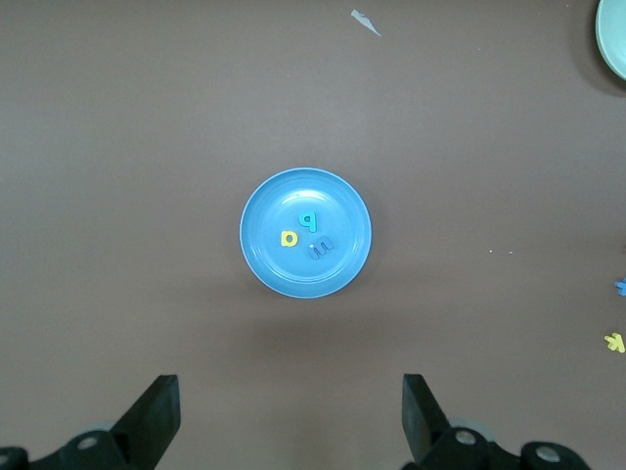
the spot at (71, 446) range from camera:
4.0 inches
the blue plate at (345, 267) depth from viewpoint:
23.1 inches
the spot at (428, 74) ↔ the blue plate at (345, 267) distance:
12.5 inches
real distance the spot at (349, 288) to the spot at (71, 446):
20.5 inches
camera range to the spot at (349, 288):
23.9 inches
